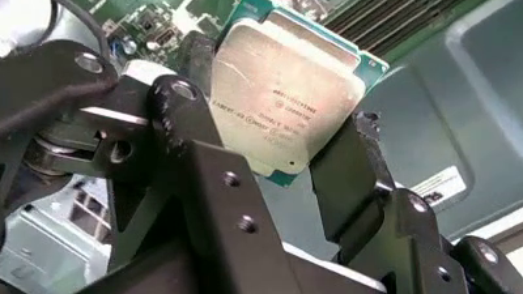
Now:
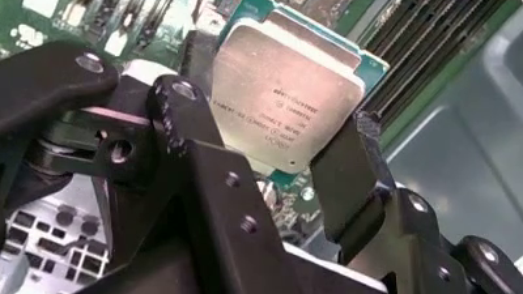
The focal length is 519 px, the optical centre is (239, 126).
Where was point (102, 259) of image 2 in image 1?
hidden
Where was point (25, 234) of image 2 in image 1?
hidden
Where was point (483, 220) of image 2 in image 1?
[422, 144]
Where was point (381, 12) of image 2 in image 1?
out of view
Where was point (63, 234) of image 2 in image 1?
hidden
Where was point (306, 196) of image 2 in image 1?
hidden
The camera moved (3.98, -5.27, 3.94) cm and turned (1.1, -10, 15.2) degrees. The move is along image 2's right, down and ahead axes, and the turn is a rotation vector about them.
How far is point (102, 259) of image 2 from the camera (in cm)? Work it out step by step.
Same point in image 1: hidden, so can't triangulate
Depth by eye ≈ 31.2 cm
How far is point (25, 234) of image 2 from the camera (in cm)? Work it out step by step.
Same point in image 1: hidden, so can't triangulate
Depth by eye ≈ 30.3 cm
